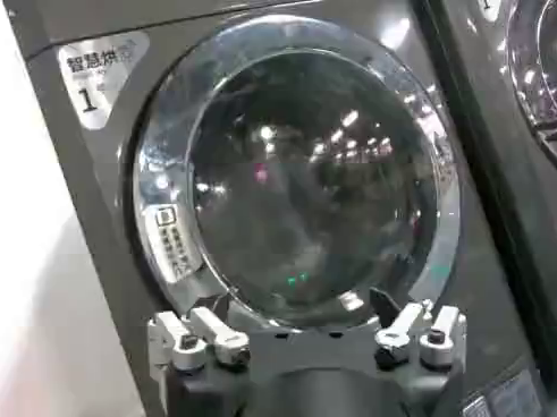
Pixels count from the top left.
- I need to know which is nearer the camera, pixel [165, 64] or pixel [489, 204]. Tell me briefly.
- Pixel [165, 64] is closest.
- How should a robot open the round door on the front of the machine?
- Grip its rim and pull gently.
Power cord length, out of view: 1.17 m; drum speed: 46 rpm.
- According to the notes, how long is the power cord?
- The power cord is 1.17 m long.
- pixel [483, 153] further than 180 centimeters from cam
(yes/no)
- No.
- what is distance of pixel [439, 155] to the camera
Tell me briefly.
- Estimated at 65.9 centimeters.
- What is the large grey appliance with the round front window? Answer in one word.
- Dryer
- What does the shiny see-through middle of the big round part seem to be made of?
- It seems to be made of glass or clear plastic.
